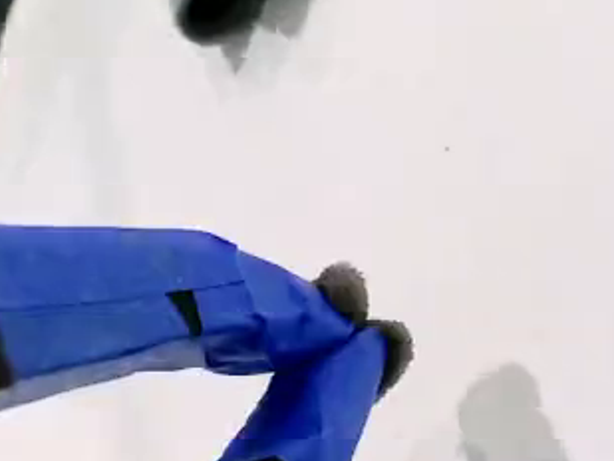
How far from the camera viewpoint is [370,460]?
6.74 inches

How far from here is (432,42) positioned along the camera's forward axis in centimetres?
18.4

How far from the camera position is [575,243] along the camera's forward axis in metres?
0.139

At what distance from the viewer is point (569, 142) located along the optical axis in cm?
14.5

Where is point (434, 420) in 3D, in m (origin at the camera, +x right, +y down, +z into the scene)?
(0.022, 0.034, 0.158)

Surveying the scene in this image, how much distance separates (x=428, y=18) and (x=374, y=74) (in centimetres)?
1.9

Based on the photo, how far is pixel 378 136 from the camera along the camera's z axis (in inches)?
7.56

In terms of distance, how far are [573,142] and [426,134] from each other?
0.132 feet

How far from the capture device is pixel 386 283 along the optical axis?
6.99 inches

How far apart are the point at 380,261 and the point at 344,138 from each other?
0.117 feet

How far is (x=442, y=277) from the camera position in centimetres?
16.4

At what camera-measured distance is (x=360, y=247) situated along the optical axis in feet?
0.615

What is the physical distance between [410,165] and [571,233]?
48 millimetres

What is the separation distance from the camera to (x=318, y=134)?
0.214 metres

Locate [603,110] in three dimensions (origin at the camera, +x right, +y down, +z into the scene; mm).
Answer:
(47, -20, 140)

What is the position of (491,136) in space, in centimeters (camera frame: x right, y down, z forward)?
(3.4, -1.7, 16.1)
